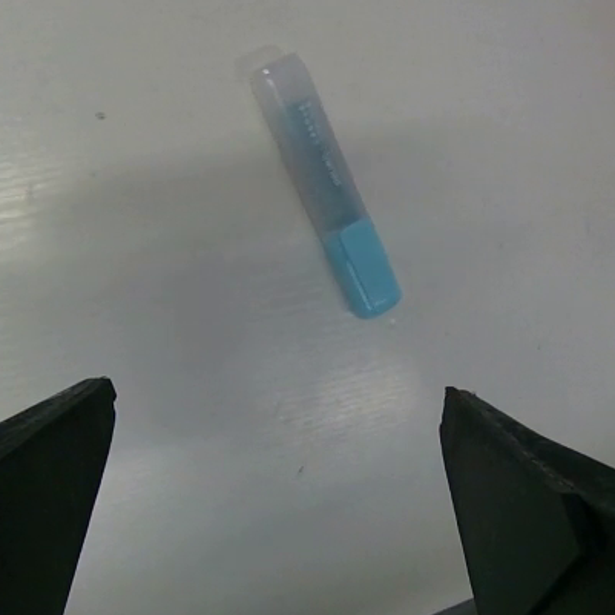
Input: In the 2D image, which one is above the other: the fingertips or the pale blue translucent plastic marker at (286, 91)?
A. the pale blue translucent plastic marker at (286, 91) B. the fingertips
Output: A. the pale blue translucent plastic marker at (286, 91)
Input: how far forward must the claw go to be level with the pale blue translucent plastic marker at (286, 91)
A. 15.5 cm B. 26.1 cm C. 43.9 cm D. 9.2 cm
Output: A. 15.5 cm
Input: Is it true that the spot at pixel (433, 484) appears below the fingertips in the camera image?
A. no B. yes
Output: B. yes
